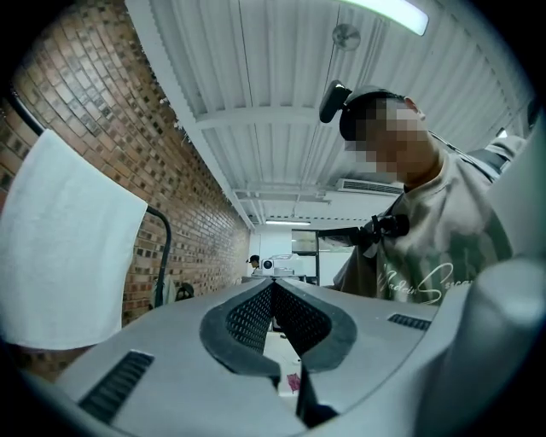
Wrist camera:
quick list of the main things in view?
gripper jaws, white cloth, person, brick wall, ceiling light
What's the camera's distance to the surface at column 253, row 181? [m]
about 2.5 m
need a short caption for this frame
Gripper view of a person beside a brick-walled room
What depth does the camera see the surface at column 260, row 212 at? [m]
about 3.4 m
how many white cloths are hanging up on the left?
one
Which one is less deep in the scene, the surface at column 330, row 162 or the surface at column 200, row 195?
the surface at column 200, row 195
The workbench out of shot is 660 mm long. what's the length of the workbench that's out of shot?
The workbench is 660 mm long.
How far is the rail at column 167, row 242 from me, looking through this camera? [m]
about 0.5 m
